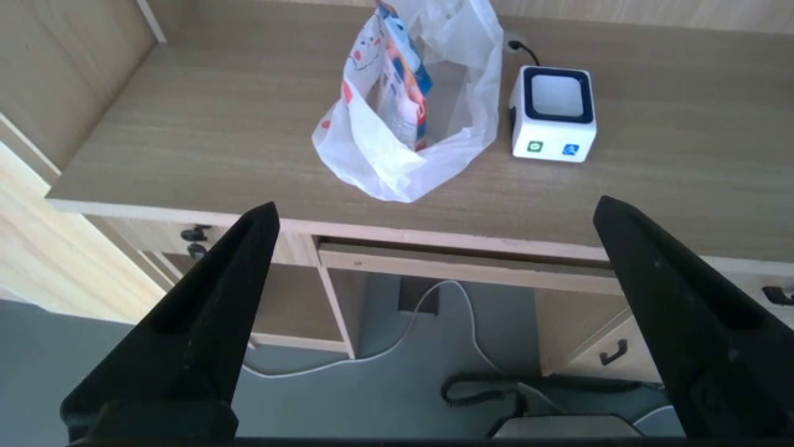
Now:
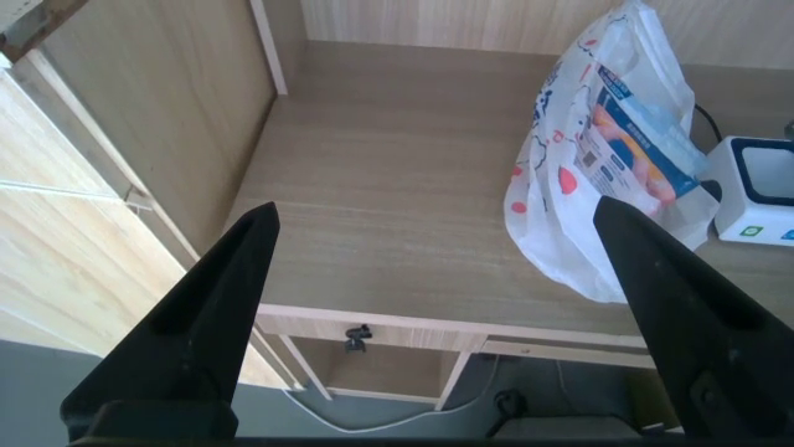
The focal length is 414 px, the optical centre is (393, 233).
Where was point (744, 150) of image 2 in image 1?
[535, 78]
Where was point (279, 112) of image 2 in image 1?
[155, 57]
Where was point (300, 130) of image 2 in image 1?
[171, 72]
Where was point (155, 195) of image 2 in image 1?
out of view
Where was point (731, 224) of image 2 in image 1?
[517, 139]
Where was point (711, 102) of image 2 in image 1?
[552, 49]
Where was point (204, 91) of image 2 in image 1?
[54, 22]
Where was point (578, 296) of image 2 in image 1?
[373, 198]
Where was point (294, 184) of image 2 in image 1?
[153, 113]
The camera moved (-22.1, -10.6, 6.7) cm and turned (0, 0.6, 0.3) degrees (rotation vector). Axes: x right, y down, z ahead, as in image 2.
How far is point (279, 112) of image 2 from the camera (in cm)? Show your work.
Match in image 1: (155, 57)
Lens distortion: small
With the camera's turn undone = (155, 57) rotated by (0, -0.6, -0.3) degrees = (148, 57)
Shift in x = 148 - 279 = -131 px
Pixels from centre = 148 - 393 = -245 px
Depth = (focal length * move right - pixels from centre * move ahead) / shift = (414 * (-22.1) - (-245) * 6.7) / (-131) = (-9149.4 - (-1641.5)) / (-131) = -7507.9 / (-131) = 57.3 cm
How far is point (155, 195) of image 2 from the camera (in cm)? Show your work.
Match in image 1: out of view, so can't triangulate
Estimated depth: about 37.5 cm
